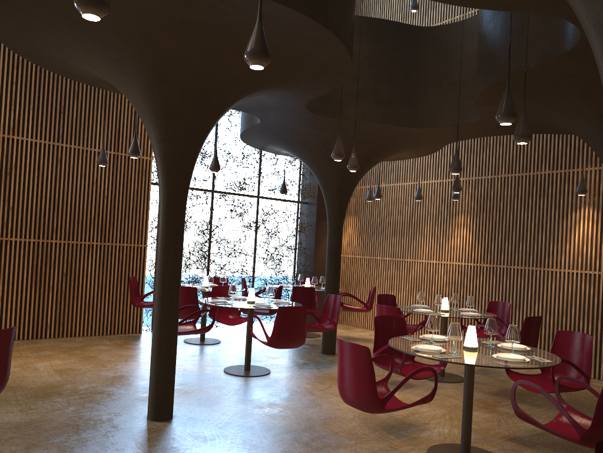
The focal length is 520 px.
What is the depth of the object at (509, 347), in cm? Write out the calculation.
Opposite edges: (496, 345), (529, 347)
Physical size: about 35.6 cm
Apparent size = sqrt((529 - 496)^2 + (347 - 345)^2) = 33 px
Distance = focal length * physical size / apparent size = 520 * 35.6 / 33 = 561.0 cm
